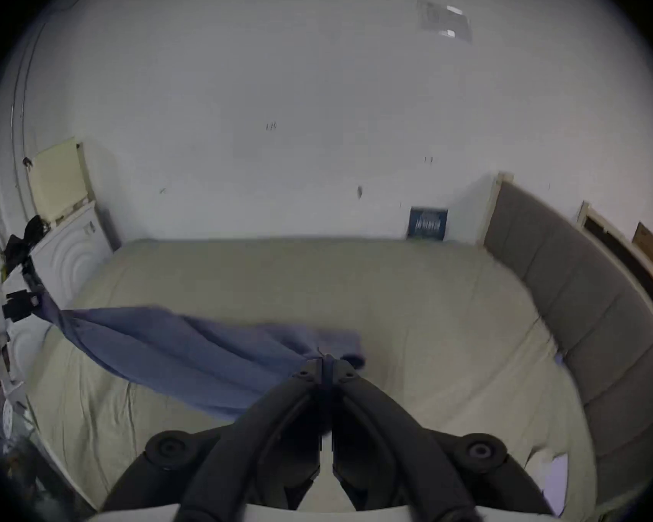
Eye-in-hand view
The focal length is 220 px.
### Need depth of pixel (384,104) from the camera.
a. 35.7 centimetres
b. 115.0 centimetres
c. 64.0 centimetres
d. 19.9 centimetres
c.

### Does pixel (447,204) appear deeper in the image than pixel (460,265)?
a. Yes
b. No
a.

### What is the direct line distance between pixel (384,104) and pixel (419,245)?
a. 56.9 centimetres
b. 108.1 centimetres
a.

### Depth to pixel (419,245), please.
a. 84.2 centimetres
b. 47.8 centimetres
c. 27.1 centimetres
a.

